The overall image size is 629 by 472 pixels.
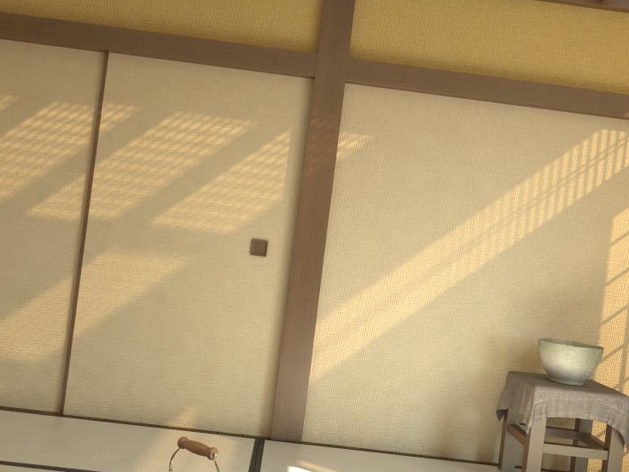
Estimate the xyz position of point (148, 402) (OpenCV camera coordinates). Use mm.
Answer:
(-1019, 1020, 4640)

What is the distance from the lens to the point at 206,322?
15.3 feet

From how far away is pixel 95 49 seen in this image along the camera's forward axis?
465cm

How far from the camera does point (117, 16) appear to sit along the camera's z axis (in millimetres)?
4670

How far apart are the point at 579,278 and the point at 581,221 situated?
36 centimetres

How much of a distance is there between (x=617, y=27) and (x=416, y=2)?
4.21ft

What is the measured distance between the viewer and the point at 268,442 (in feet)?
14.7

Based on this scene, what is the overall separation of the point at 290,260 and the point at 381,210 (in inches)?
25.3

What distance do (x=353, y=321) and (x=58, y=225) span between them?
6.26ft

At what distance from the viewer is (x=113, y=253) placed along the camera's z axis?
4650 millimetres

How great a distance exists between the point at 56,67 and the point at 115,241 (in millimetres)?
1133

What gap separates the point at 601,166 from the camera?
4736mm

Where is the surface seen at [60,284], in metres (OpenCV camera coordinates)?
(-1.56, 0.30, 4.66)

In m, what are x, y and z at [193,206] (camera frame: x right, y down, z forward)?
(-0.75, -0.18, 4.67)

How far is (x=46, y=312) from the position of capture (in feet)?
15.3

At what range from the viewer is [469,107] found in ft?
15.5

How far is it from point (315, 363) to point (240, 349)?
1.54 ft

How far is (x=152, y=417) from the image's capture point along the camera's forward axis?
183 inches
